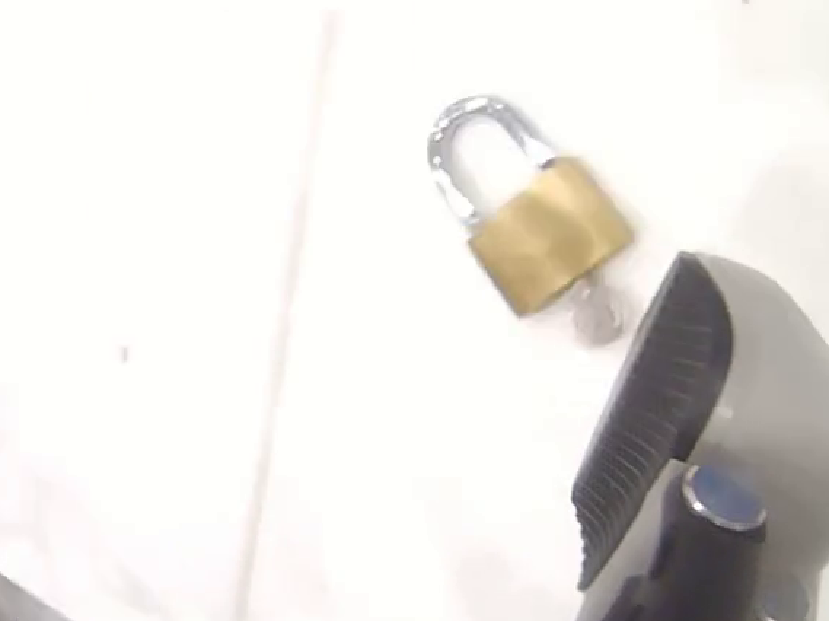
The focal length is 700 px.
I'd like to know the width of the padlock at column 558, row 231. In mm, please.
Looks like 43 mm.

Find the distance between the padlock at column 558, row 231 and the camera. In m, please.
It's about 0.22 m away.

